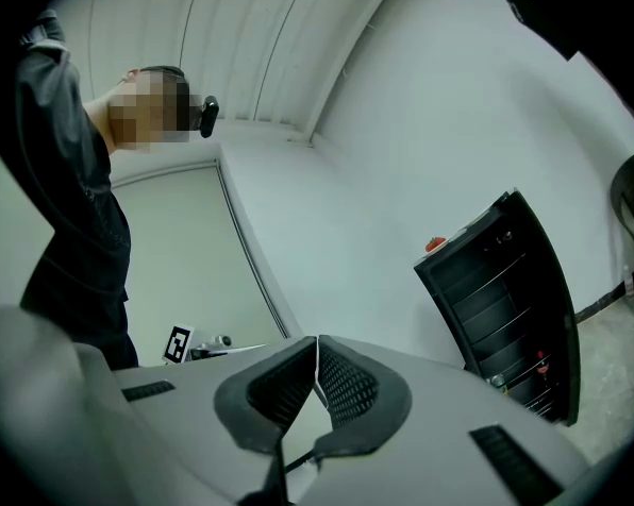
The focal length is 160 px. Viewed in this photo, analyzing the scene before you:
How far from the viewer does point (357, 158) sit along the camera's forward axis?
133.5 cm

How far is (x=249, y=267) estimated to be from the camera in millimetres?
866

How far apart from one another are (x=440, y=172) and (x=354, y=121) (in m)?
0.912

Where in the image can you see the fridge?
(501, 296)

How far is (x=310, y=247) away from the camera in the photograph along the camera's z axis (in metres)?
0.875

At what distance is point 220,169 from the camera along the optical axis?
1171 mm

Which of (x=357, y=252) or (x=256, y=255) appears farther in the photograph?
(x=357, y=252)

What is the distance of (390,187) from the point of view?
1170 mm

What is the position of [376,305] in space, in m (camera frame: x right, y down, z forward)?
(0.329, 0.293, 0.838)

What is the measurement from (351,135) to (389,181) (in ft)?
1.991

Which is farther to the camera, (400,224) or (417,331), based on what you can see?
(400,224)

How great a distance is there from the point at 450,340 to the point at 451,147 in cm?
135.7

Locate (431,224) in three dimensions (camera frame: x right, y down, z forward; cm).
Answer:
(81.2, -20.6, 99.4)

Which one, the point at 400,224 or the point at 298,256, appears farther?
the point at 400,224

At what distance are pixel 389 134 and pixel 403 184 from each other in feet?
1.396

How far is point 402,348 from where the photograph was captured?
2.463 feet

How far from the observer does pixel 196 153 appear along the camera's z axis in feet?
3.477

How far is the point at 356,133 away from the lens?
4.140ft
